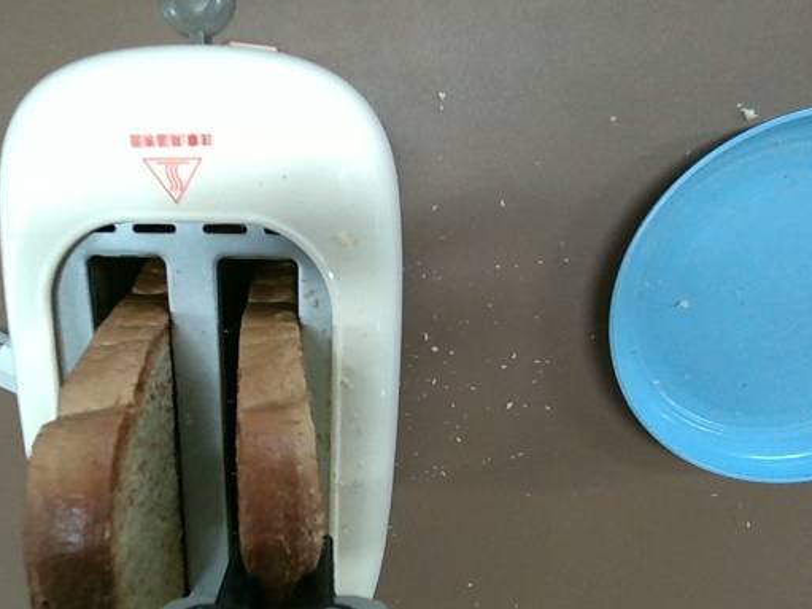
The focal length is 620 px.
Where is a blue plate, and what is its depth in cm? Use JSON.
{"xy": [730, 298], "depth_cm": 33.0}
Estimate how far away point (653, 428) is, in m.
0.337
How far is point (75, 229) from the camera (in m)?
0.185
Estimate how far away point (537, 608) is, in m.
0.403
